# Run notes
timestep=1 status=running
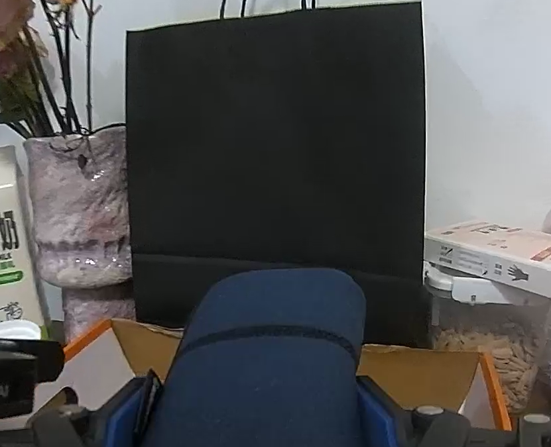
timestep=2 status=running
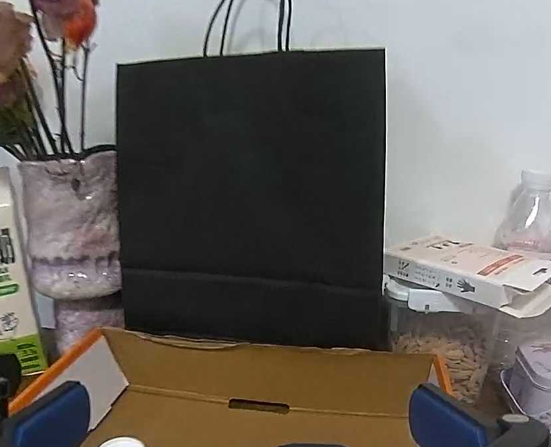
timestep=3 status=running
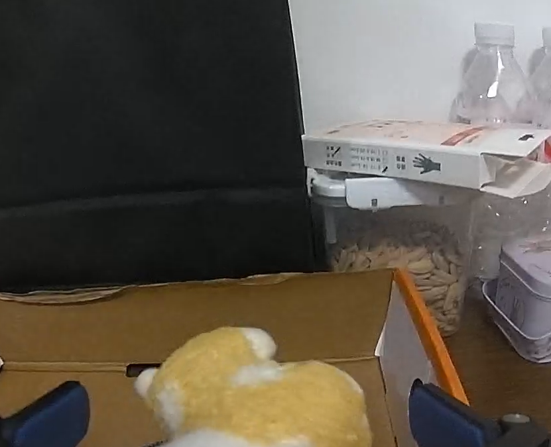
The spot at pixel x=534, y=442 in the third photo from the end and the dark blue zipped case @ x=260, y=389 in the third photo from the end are 2.7 inches apart.
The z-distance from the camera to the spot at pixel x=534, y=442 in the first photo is 2.9 inches.
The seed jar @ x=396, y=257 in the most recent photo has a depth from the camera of 12.8 inches.
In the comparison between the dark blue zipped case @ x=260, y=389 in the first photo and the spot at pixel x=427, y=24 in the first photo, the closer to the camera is the dark blue zipped case @ x=260, y=389 in the first photo.
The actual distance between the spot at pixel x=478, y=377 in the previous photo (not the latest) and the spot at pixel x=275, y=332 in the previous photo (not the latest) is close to 8.0 inches.
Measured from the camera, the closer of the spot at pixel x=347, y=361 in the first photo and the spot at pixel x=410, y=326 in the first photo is the spot at pixel x=347, y=361 in the first photo.
